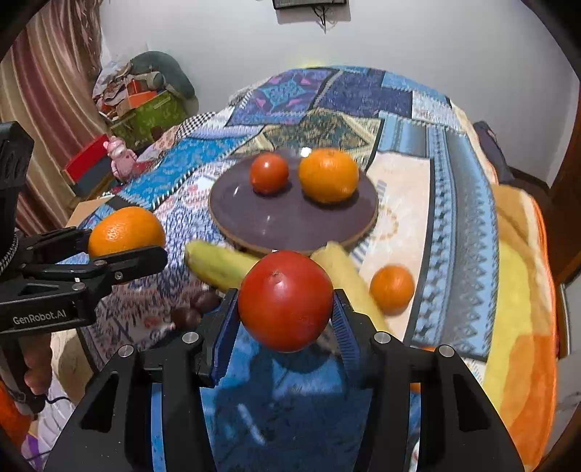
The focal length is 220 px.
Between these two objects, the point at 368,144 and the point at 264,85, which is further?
the point at 264,85

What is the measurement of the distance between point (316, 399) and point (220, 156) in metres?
0.395

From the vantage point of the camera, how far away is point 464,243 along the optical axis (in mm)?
170

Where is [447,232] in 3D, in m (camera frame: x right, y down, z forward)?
(0.167, -0.008, 0.185)

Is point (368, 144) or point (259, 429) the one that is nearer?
point (259, 429)

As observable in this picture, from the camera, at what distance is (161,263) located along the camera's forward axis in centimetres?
12.9

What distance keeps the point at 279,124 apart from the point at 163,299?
38.8cm

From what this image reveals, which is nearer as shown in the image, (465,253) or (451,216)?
(465,253)

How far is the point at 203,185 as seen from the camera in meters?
0.295

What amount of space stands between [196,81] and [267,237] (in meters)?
1.628

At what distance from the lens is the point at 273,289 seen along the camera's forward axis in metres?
0.095

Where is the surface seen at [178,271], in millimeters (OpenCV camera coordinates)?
(-104, 30, 203)

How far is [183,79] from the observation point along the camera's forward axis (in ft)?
3.728

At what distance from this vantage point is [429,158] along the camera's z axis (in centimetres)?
27.0

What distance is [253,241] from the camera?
0.209 m

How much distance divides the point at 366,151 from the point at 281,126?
0.608ft

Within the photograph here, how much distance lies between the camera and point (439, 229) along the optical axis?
19.2 centimetres

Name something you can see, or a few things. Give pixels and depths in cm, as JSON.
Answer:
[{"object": "red tomato", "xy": [285, 301], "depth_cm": 9.2}]
